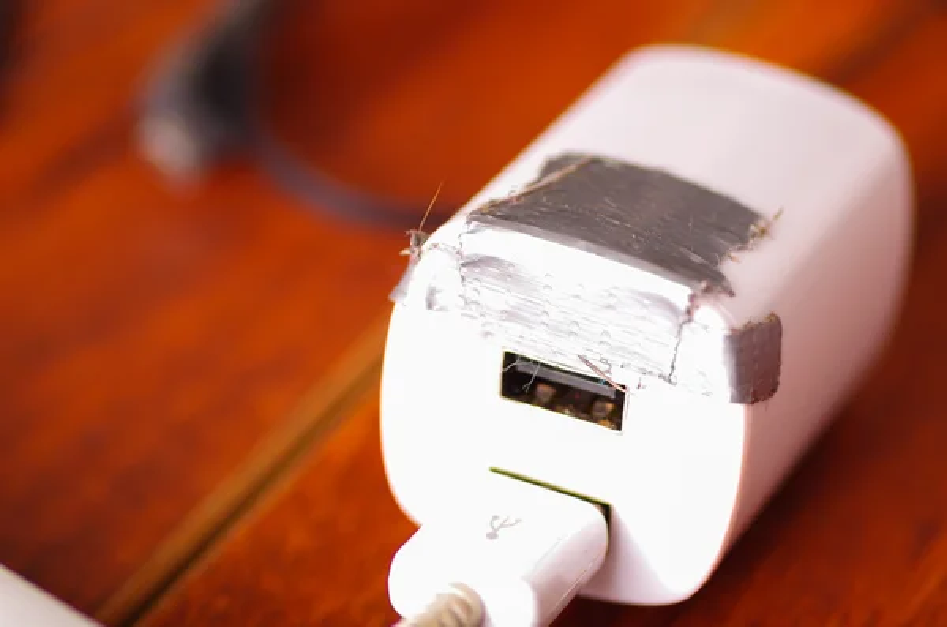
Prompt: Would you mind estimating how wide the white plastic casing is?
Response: About 4.1 cm.

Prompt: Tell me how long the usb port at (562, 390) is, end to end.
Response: About 1.2 cm.

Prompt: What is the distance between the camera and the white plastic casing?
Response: About 19.6 cm.

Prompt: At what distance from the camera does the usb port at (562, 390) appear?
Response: About 20.5 cm.

